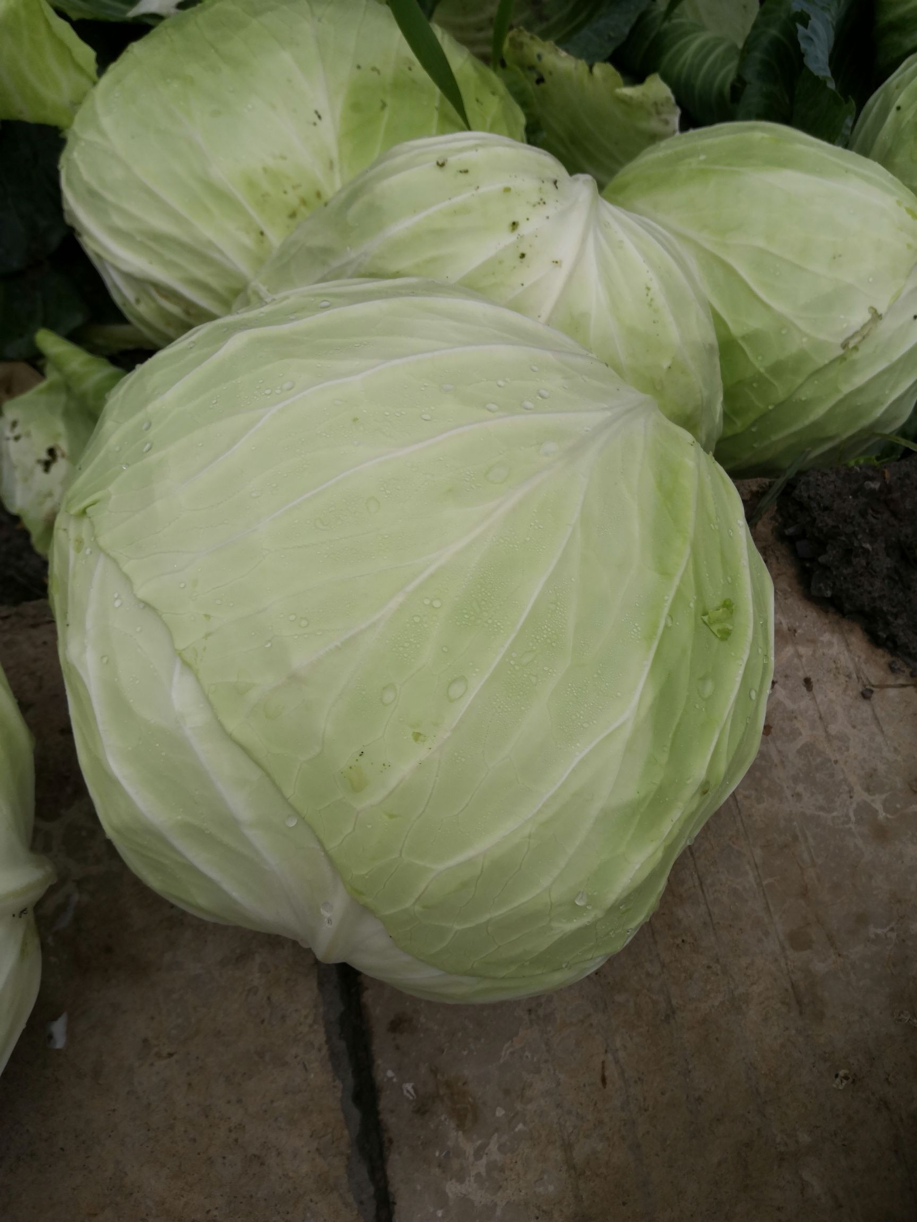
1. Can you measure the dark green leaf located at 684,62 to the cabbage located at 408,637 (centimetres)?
about 40.2 centimetres
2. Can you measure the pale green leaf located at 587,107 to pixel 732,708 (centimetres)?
about 29.8 centimetres
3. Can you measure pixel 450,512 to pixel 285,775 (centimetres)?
about 9.4 centimetres
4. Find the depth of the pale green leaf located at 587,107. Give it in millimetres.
about 566 millimetres
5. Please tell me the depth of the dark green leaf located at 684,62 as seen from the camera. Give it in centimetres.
about 63.7 centimetres
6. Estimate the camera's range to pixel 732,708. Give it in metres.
about 0.417 metres
